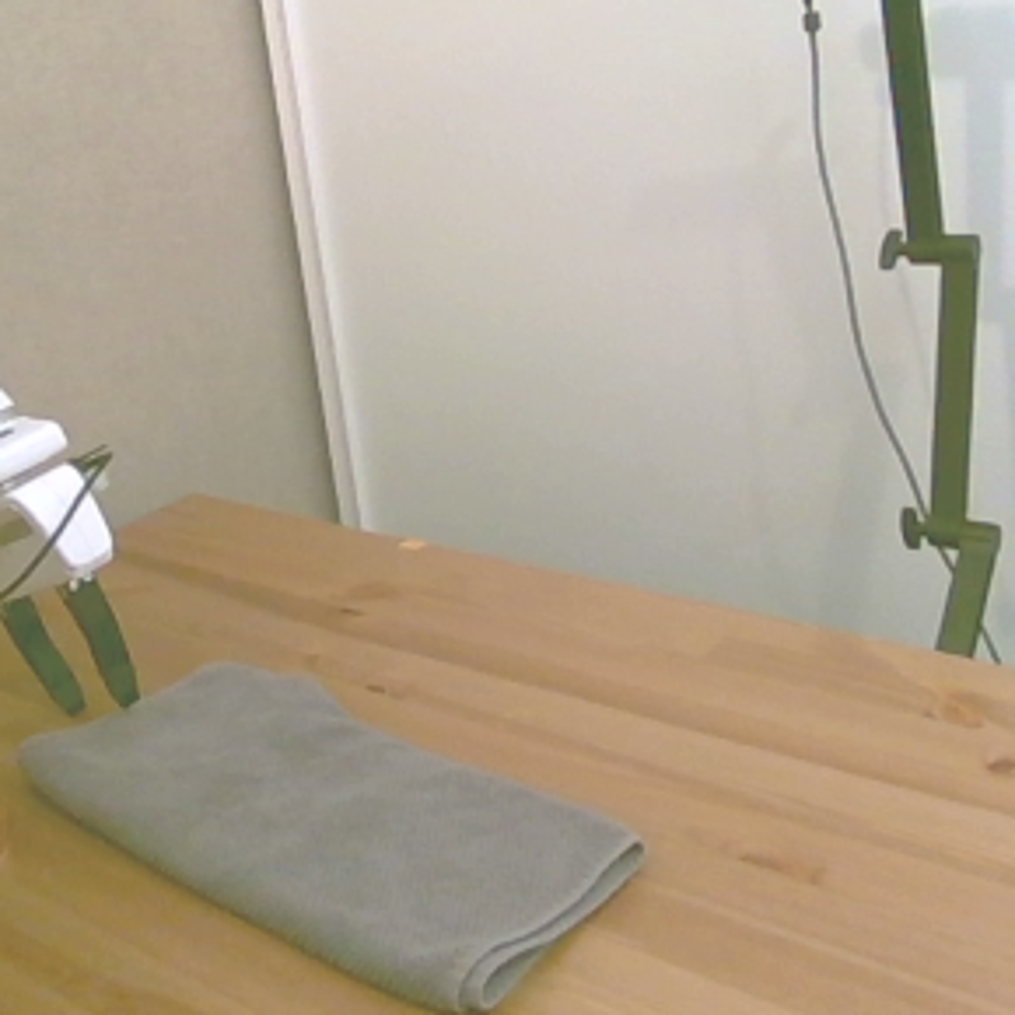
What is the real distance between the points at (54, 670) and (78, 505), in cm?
17.4
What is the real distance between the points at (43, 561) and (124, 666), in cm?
9.6
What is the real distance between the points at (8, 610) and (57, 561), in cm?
13.0
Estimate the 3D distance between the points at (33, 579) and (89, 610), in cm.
4.6
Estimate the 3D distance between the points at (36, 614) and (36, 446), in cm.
16.9
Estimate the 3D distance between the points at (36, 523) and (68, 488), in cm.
3.1
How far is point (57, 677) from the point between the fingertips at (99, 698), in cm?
4.6
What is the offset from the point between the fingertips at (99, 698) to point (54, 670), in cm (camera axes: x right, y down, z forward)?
-3.9, -1.4, 2.6
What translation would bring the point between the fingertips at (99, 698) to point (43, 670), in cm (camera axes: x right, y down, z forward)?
-4.6, -1.5, 2.1
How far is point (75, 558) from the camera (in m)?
0.914
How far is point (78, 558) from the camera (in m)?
0.915
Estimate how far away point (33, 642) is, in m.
1.026
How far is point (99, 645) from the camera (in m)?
0.957
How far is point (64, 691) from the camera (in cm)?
103.1
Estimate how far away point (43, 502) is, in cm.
91.6
